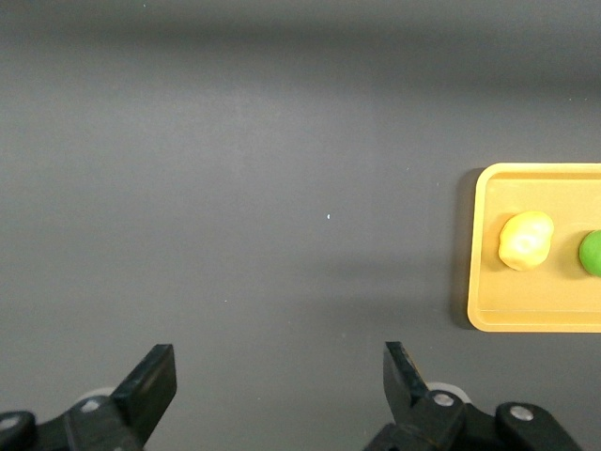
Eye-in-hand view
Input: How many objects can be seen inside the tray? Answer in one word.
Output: Two
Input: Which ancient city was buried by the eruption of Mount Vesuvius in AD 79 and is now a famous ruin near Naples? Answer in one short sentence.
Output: The city was Pompeii.
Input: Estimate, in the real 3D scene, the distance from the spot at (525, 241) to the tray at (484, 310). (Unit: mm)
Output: 136 millimeters
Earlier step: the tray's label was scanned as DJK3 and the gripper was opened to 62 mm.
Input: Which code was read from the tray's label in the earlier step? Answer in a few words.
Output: The code was DJK3
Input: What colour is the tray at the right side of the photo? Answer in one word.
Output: Yellow
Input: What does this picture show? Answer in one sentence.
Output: A yellow tray holding a lumpy yellow object and a rounded green object sits on a grey surface, with black gripper fingers at the bottom edge.
